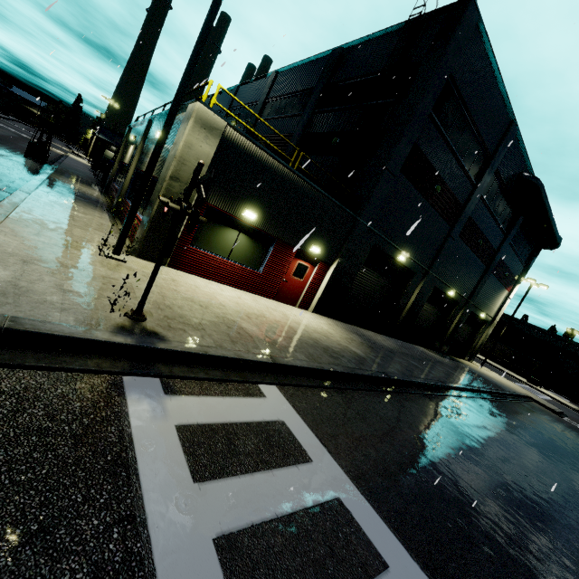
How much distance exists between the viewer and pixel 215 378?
4992mm

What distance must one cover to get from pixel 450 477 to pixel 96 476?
6141 millimetres

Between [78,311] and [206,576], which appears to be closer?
[206,576]

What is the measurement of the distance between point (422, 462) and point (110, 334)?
6.17 m

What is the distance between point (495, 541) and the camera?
14.7 ft

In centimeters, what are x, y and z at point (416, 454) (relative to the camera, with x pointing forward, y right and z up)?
(595, 261, -339)

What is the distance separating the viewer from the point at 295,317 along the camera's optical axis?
11422mm

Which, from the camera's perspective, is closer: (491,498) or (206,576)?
(206,576)

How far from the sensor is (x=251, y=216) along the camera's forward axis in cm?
1044

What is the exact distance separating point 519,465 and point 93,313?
1135cm

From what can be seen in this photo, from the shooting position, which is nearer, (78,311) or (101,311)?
(78,311)

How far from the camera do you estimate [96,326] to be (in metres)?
4.41

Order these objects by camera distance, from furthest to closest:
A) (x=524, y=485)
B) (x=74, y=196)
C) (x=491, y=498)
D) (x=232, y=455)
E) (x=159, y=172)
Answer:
(x=74, y=196)
(x=159, y=172)
(x=524, y=485)
(x=491, y=498)
(x=232, y=455)

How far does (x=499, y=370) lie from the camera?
43.9 meters

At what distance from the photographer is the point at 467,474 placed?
6172mm

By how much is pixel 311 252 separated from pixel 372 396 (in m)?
6.85

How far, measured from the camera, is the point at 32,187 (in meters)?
11.0

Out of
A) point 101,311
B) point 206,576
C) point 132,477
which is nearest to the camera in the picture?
point 206,576

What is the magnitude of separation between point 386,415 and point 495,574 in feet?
11.1

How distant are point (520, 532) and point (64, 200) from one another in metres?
16.7

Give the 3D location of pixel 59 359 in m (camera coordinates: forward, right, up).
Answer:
(3.69, -2.93, -0.89)

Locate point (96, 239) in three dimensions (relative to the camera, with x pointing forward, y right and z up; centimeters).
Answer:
(870, -581, 151)

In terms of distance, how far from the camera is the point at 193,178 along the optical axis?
477 cm
